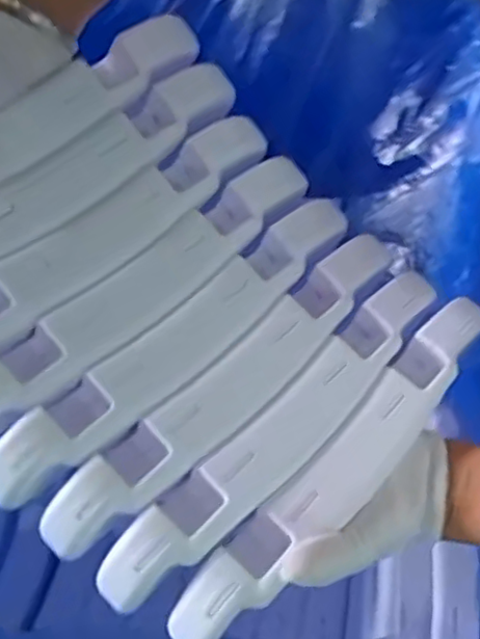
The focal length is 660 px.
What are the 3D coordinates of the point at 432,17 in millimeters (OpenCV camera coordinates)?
(203, -318, 693)

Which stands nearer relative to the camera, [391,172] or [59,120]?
[59,120]

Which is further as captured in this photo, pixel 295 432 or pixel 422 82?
pixel 422 82

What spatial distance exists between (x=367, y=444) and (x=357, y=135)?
517 millimetres

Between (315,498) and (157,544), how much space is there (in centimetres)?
8.4

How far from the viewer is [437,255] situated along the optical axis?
626mm

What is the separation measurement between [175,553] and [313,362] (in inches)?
4.98

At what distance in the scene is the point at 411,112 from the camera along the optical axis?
69.2 cm

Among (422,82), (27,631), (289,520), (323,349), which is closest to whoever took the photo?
(289,520)

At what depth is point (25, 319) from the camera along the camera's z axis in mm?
354

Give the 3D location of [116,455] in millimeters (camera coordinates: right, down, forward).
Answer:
(-68, 75, 369)

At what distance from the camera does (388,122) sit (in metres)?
0.714

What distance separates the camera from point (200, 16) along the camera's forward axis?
2.347ft

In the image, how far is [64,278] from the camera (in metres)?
0.364

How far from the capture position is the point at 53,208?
14.78 inches

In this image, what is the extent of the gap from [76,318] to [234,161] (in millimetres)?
142

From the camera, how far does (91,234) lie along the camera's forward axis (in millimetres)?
378

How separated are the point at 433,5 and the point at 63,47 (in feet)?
1.498

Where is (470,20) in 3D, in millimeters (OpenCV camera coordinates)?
(238, -309, 678)

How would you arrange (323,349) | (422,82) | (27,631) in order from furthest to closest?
(422,82) → (27,631) → (323,349)

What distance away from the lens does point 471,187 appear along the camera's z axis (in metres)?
0.610

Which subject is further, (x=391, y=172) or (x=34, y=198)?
(x=391, y=172)

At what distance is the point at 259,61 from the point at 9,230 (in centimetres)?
47.0
